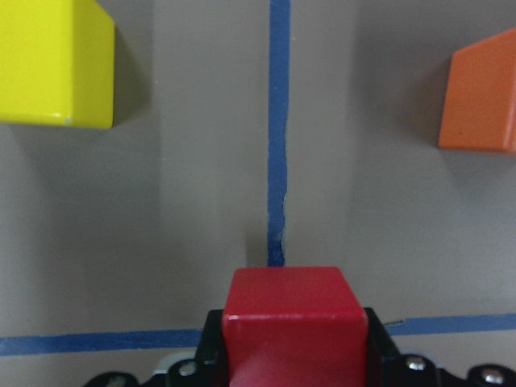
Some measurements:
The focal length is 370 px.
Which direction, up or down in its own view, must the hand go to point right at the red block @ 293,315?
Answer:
up
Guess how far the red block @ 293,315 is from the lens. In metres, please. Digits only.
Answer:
0.129
